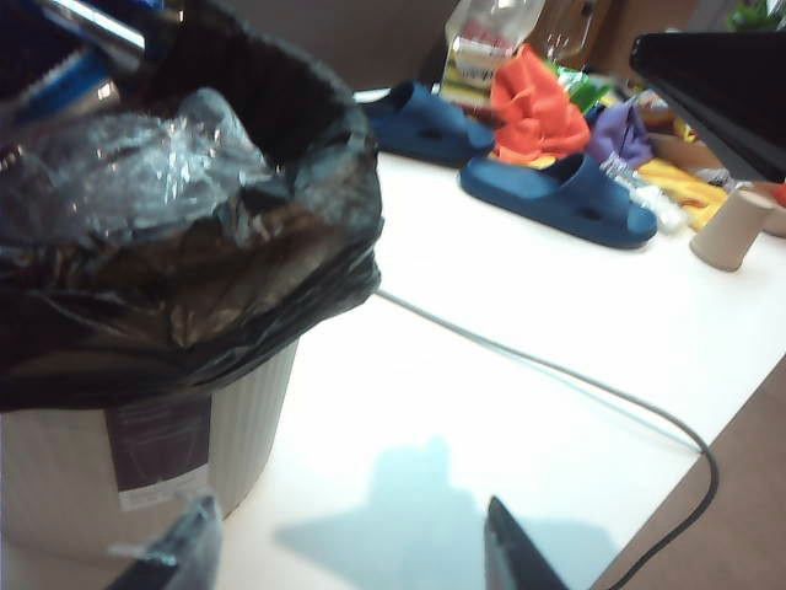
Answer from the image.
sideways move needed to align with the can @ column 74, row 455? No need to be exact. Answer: Left: 13 centimeters.
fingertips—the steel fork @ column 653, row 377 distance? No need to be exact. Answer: Not in view.
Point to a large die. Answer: Not in frame.
